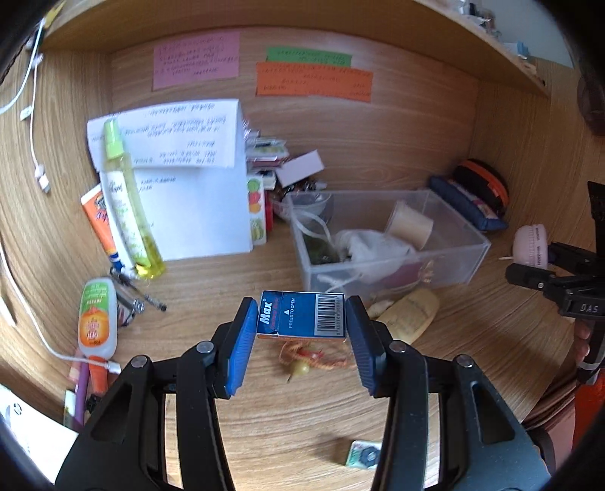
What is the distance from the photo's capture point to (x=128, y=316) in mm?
211

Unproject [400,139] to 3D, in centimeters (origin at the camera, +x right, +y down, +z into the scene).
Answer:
(20.4, -22.0, 41.7)

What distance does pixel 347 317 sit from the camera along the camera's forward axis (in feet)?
0.359

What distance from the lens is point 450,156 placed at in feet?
1.512

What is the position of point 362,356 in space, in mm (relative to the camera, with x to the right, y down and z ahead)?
(23, 43, 80)

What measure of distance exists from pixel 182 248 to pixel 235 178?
0.429ft

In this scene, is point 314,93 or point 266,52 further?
point 314,93

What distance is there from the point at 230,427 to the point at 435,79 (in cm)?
64.1

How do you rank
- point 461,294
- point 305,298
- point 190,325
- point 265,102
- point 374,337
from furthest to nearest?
point 265,102
point 461,294
point 190,325
point 305,298
point 374,337

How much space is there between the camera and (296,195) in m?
0.325

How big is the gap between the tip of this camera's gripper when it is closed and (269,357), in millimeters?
109

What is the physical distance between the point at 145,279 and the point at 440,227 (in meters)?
0.461

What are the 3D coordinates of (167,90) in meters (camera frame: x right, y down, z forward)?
(-0.216, -0.248, 0.265)

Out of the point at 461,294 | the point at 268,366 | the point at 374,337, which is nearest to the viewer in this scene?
the point at 374,337

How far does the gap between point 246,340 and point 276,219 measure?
1.069ft

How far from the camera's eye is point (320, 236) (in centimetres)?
28.2

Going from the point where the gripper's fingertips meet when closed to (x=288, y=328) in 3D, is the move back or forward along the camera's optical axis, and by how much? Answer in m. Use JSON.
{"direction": "back", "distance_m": 0.021}

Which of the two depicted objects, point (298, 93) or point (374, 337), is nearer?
point (374, 337)

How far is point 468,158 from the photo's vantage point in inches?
18.34

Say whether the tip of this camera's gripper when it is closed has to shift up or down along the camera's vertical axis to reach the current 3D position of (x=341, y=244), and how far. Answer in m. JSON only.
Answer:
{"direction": "up", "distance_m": 0.035}

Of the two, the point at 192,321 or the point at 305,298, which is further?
the point at 192,321

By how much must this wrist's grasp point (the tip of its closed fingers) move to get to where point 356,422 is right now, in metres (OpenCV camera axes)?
(0.046, 0.117, 0.021)

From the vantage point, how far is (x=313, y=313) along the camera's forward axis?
0.114 metres

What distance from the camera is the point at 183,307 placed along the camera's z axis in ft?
0.801

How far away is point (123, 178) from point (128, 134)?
51 mm

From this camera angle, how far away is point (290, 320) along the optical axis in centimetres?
11.3

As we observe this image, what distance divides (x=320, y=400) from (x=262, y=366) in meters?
0.063
